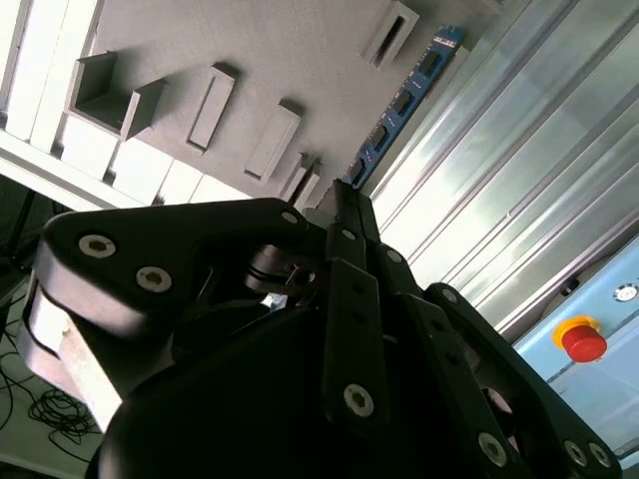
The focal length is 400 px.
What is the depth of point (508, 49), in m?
0.250
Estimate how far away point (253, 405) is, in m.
0.063
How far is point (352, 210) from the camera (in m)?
0.149
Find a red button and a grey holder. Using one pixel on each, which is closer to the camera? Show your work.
Red button: at (584, 344), depth ≈ 30.6 cm
Grey holder: at (121, 114), depth ≈ 25.4 cm
Compare the depths: 25.4 < 30.6
Closer: grey holder
